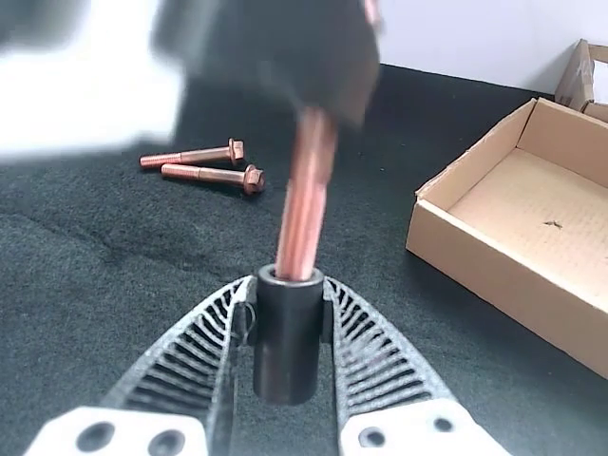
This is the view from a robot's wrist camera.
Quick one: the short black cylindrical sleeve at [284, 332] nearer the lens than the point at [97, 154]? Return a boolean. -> true
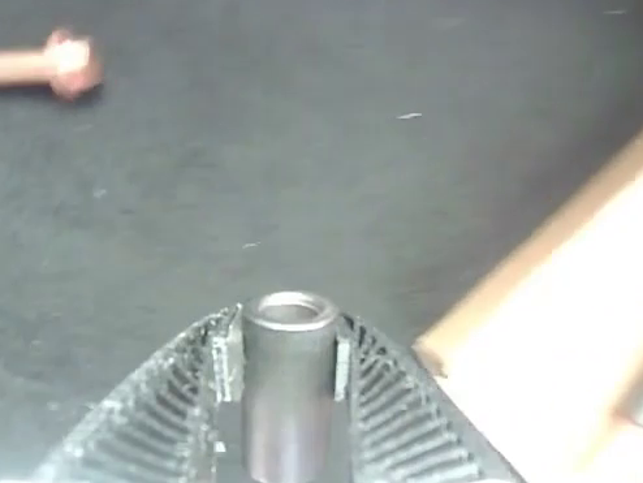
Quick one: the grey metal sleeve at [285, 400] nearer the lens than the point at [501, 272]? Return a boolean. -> true
